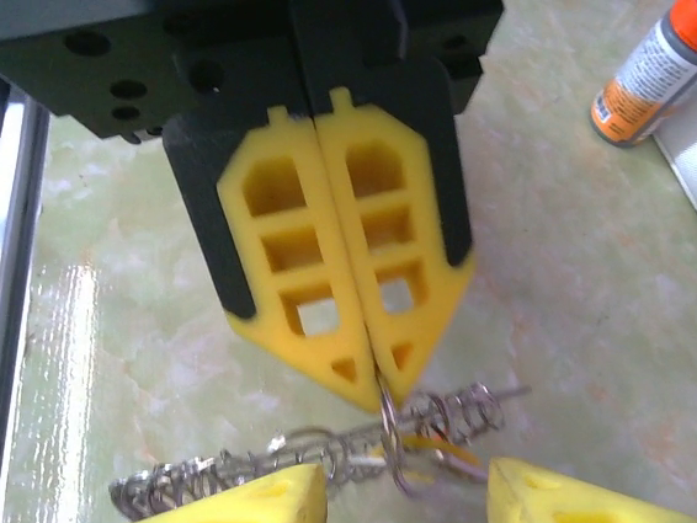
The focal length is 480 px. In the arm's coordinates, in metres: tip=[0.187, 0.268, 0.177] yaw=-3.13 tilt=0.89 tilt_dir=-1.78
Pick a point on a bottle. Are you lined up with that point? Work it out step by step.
Bottle: pixel (665, 68)
Spot straight below the gripper: (319, 504)
Gap right in the picture ≈ 0.210 m
Gap up in the picture ≈ 0.269 m
Picture right, in the arm's axes = (cos(yaw), sin(yaw)) = (cos(-3.13), sin(-3.13)) = (-1.000, -0.012)
Picture up, in the arm's axes = (-sin(yaw), cos(yaw)) = (0.012, -1.000)
Move = gap right × picture right + gap up × picture up = 0.210 × (-1.000, -0.012) + 0.269 × (0.012, -1.000) = (-0.207, -0.272) m
Target = tip + move = (0.187, 0.268) + (-0.207, -0.272) = (-0.020, -0.004) m
Distance to move = √((-0.207)² + (-0.272)²) = 0.342 m
Lined up (within 0.02 m)? 0.342 ≥ 0.02, so no
